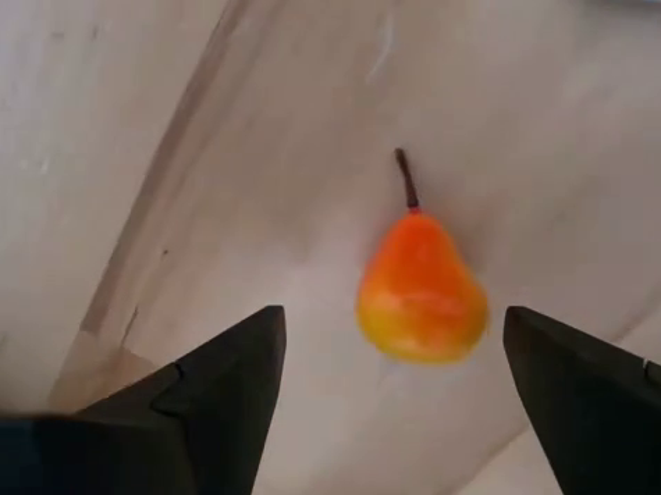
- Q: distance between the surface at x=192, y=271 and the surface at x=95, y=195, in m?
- I get 0.031 m.
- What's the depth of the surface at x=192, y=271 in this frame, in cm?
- Around 12.5 cm.
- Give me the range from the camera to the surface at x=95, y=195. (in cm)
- 11.8 cm.
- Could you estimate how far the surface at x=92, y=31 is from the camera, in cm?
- The camera is 10.3 cm from the surface at x=92, y=31.
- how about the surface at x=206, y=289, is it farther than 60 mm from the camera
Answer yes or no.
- Yes.
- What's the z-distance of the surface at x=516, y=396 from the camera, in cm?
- It's about 13.6 cm away.
